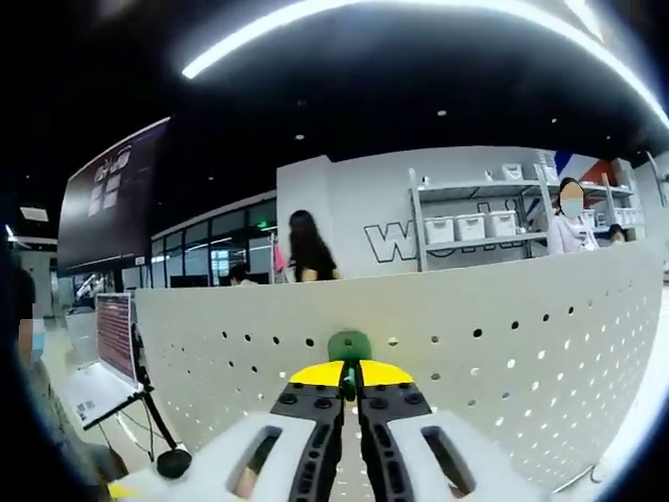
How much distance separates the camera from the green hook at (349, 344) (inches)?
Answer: 4.7 inches.
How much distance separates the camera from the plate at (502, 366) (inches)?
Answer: 3.9 inches.
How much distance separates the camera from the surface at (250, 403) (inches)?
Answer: 5.6 inches.
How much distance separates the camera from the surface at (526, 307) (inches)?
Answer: 3.8 inches.
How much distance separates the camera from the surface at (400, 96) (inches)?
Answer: 68.3 inches.
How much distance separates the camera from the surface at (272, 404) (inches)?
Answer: 5.4 inches.
